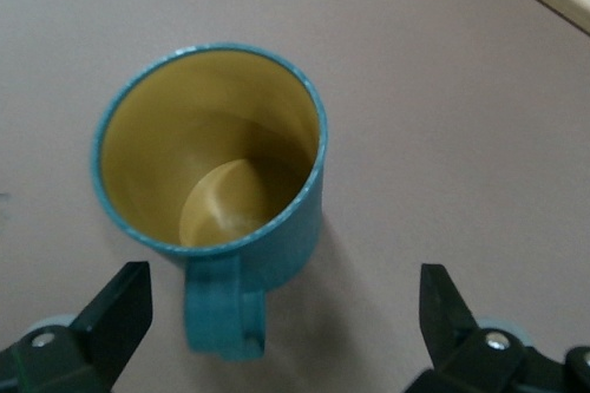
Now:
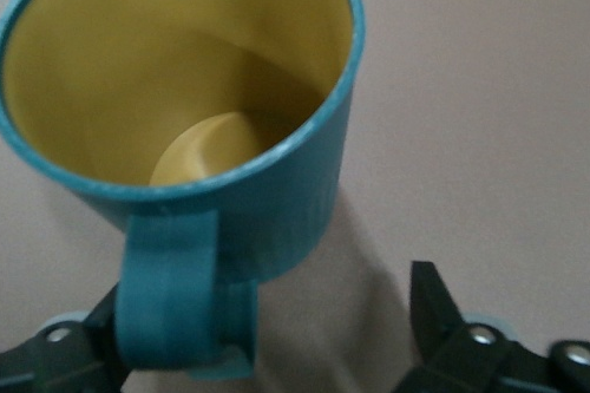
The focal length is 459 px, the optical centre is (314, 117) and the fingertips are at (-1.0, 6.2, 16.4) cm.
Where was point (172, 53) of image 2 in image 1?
[197, 128]
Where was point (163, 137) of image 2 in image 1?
[189, 183]
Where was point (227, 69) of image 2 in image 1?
[235, 132]
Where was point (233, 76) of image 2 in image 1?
[239, 136]
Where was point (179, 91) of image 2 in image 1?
[201, 150]
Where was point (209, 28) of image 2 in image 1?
[223, 109]
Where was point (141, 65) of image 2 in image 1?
[176, 140]
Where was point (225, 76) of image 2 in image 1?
[234, 137]
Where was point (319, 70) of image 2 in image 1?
[301, 135]
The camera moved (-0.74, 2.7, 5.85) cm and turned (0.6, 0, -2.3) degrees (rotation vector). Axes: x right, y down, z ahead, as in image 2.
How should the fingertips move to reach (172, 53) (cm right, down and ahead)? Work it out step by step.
In image 1: (197, 128)
Lens distortion: small
Without the rotation = (197, 128) rotated by (-0.6, 0, 2.3) degrees = (197, 128)
Shift in y = 128 - 53 = 75 px
Pixels from centre = 128 - 117 = 11 px
Depth = (focal length * move down - pixels from centre * move ahead) / shift = (459 * 2.7 - 11 * 5.85) / 75 = (1239.3 - 64.35) / 75 = 1174.95 / 75 = 15.7 cm
Right of the camera = (x - centre x) * depth / focal length = (172 - 314) * 15.7 / 459 = -4.9 cm
Down from the camera = (y - centre y) * depth / focal length = (53 - 117) * 15.7 / 459 = -2.2 cm
From the fingertips = (right, down, depth) - fingertips = (-4.9, -2.2, 15.7) - (-1.0, 6.2, 16.4) = (-3.9, -8.4, -0.7) cm
Between the fingers? no
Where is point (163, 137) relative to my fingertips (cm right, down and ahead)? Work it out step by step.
In image 1: (189, 183)
Lens distortion: small
Without the rotation = (189, 183) rotated by (-0.6, 0, 2.3) degrees = (186, 183)
Shift in y = 183 - 137 = 46 px
Pixels from centre = 183 - 117 = 66 px
Depth = (focal length * move down - pixels from centre * move ahead) / shift = (459 * 2.7 - 66 * 5.85) / 46 = (1239.3 - 386.1) / 46 = 853.2 / 46 = 18.5 cm
Right of the camera = (x - centre x) * depth / focal length = (163 - 314) * 18.5 / 459 = -6.1 cm
Down from the camera = (y - centre y) * depth / focal length = (137 - 117) * 18.5 / 459 = 0.8 cm
From the fingertips = (right, down, depth) - fingertips = (-6.1, 0.8, 18.5) - (-1.0, 6.2, 16.4) = (-5.1, -5.4, 2.1) cm
Between the fingers? no
